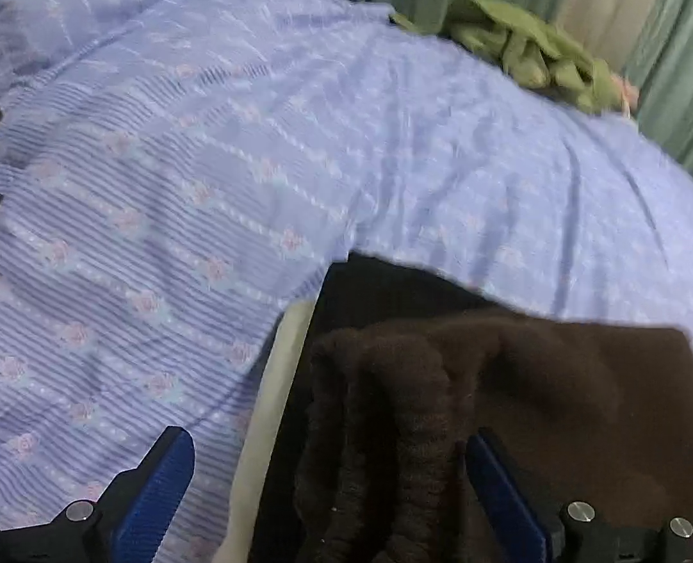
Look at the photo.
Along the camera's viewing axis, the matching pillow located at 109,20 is 15.2 in out.
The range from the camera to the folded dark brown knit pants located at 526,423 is 5.0 in.
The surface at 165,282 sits 11.3 in from the camera.
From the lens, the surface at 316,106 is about 16.3 in away.
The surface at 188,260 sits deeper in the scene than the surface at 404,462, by 7.6 in.
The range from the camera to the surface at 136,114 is 11.2 in.
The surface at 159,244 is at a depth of 11.3 in.
